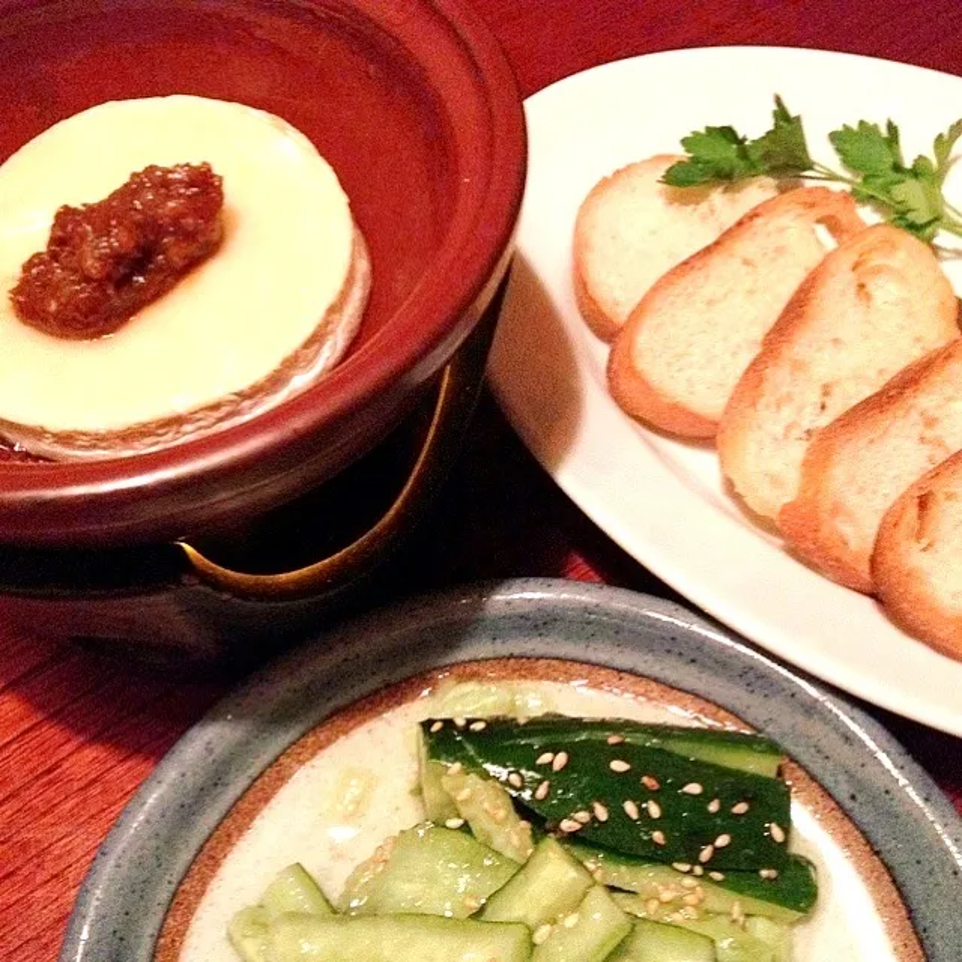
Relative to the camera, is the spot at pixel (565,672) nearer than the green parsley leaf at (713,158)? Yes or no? Yes
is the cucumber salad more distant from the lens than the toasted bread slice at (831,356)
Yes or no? No
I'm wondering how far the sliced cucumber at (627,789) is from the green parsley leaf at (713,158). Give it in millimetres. 156 mm
